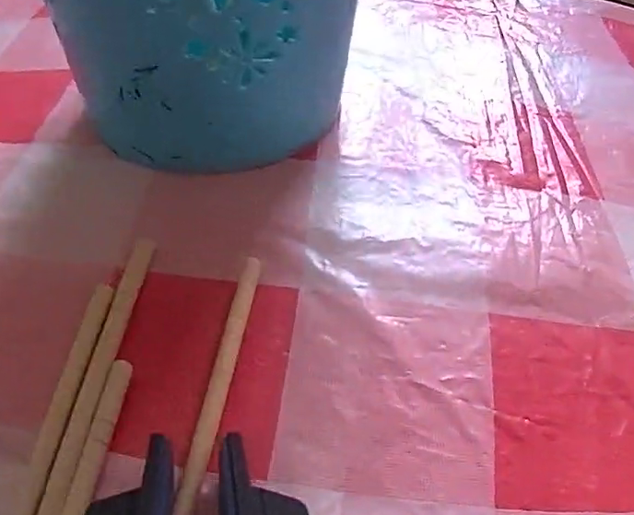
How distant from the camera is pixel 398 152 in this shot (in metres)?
0.20

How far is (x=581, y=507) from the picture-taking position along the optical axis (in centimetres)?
12.2

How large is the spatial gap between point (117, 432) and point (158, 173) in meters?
0.10

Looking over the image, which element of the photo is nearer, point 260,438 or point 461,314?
point 260,438

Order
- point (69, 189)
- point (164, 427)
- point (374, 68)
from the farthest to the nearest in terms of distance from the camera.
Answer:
point (374, 68)
point (69, 189)
point (164, 427)

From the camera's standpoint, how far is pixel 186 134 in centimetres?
17.7

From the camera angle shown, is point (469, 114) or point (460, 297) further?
point (469, 114)

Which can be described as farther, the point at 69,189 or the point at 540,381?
the point at 69,189

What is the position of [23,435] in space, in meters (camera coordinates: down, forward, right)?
(0.045, 0.124, -0.073)

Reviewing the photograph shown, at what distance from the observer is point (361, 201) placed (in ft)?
0.61

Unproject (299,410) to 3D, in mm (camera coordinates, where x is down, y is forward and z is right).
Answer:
(37, 136, -4)

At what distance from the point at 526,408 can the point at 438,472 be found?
0.104ft

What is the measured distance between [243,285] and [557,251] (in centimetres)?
10.3

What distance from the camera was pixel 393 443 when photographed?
0.13m

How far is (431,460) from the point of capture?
13.0 cm

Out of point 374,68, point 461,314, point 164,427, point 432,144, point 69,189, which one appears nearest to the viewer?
point 164,427

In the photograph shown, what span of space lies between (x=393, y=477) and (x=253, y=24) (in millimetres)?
124

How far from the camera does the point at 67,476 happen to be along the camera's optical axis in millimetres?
117

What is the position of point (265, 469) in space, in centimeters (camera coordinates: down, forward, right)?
(4.9, 12.6, -1.1)

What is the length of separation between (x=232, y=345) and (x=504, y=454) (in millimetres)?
77

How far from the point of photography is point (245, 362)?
14.4 centimetres

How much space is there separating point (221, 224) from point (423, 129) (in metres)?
0.09

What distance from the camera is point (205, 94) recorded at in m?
0.17
